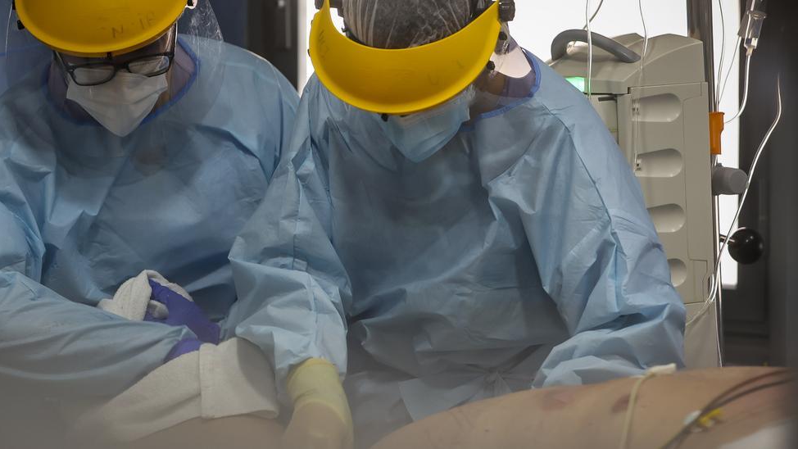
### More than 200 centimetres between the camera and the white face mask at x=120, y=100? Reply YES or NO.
NO

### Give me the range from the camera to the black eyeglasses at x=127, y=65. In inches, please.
64.4 inches

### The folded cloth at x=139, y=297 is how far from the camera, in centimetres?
164.5 centimetres

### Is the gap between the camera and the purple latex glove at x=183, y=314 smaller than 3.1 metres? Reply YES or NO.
YES

